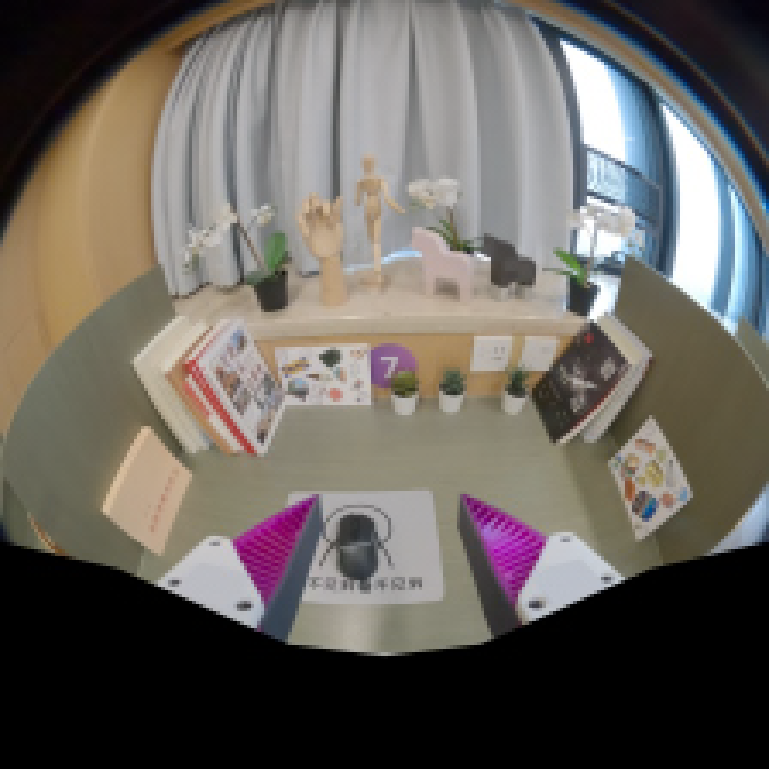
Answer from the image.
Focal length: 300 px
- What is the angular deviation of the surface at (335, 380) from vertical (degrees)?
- 11 degrees
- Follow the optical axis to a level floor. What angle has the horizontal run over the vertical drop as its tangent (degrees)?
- 51 degrees
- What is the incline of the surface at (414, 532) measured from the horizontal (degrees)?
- 0 degrees
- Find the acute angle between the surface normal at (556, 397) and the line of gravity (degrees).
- 64 degrees
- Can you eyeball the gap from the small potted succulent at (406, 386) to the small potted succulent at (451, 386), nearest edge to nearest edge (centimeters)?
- 5.1 cm
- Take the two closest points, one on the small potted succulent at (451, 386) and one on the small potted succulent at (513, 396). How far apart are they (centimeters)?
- 8.8 cm
